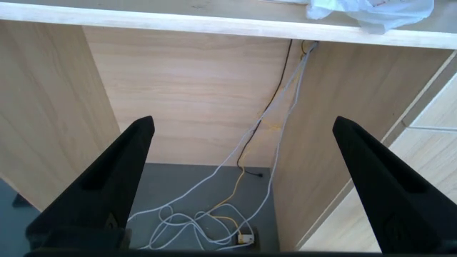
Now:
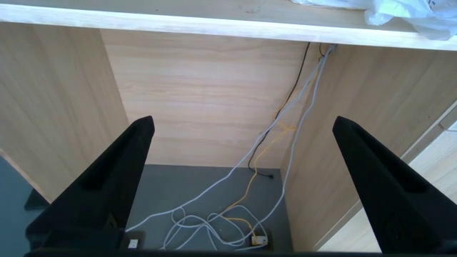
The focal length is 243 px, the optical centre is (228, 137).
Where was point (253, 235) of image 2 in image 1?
[239, 233]
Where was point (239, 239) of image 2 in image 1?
[225, 237]
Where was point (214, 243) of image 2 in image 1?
[200, 242]
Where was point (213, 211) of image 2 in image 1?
[200, 209]
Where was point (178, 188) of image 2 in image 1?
[167, 186]
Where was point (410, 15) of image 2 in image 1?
[343, 9]
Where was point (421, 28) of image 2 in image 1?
[362, 23]
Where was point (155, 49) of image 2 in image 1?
[138, 47]
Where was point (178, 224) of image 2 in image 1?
[164, 222]
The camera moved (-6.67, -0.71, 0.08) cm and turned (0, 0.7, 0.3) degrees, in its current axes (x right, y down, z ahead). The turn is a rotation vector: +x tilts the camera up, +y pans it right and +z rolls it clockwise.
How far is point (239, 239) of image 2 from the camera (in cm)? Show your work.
Match in image 1: (225, 237)
Lens distortion: small
Corrected for the turn = (225, 237) rotated by (0, -0.7, -0.3) degrees = (223, 237)
Shift in x = 223 - 239 = -16 px
Pixels from centre = 223 - 228 = -5 px
Depth = (focal length * move right - pixels from centre * move ahead) / shift = (243 * (-6.67) - (-5) * 0.08) / (-16) = (-1620.81 - (-0.4)) / (-16) = -1620.41 / (-16) = 101.3 cm
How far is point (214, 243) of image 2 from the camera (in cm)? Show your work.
Match in image 1: (200, 242)
Lens distortion: small
Corrected for the turn = (200, 242) rotated by (0, -0.7, -0.3) degrees = (198, 242)
Shift in x = 198 - 214 = -16 px
Pixels from centre = 198 - 228 = -30 px
Depth = (focal length * move right - pixels from centre * move ahead) / shift = (243 * (-6.67) - (-30) * 0.08) / (-16) = (-1620.81 - (-2.4)) / (-16) = -1618.41 / (-16) = 101.2 cm
